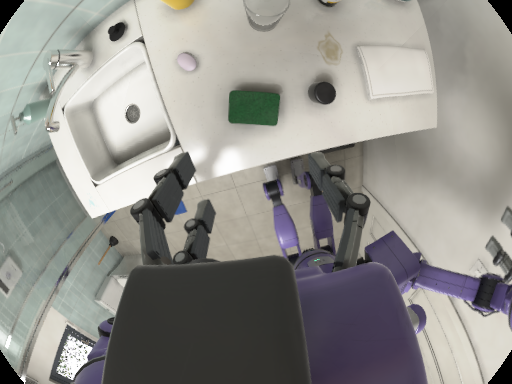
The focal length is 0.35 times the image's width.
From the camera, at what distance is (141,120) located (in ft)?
1.480

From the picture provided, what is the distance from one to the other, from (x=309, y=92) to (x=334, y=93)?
5.2 cm

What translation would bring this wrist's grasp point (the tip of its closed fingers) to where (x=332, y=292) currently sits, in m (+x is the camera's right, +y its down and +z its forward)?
(0.019, 0.033, -0.118)

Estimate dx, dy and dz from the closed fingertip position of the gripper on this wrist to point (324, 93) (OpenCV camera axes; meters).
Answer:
(0.129, -0.175, 0.133)

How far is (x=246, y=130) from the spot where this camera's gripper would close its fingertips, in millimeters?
244

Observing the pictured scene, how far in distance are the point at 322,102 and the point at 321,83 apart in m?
0.037

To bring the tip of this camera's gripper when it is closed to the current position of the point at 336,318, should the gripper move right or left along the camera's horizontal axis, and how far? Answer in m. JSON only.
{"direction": "right", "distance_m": 0.019}

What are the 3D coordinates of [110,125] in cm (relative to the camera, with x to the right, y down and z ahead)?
(-49.2, -22.5, 44.5)

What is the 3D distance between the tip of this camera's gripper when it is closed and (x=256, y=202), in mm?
1339

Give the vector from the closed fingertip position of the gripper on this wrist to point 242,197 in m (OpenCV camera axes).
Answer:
(-0.108, 0.054, 1.308)

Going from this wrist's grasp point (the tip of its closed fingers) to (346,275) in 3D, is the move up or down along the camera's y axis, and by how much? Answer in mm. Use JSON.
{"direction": "down", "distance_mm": 30}

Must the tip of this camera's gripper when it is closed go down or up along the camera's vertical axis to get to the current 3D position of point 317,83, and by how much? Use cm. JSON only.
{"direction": "up", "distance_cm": 19.5}

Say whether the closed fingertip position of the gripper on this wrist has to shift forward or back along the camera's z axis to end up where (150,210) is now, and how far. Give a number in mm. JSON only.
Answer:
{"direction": "back", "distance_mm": 61}

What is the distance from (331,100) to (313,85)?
4.6 centimetres

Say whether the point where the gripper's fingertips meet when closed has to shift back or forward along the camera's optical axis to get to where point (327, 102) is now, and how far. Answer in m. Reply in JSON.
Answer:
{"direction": "forward", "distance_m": 0.142}

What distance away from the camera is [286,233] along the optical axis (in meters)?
0.861

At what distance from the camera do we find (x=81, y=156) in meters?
0.364

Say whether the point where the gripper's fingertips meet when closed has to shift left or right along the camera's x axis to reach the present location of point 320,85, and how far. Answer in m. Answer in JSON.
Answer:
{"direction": "right", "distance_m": 0.120}

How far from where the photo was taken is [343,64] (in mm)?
287

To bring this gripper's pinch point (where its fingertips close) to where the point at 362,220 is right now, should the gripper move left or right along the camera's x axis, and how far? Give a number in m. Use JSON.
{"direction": "right", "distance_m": 0.061}
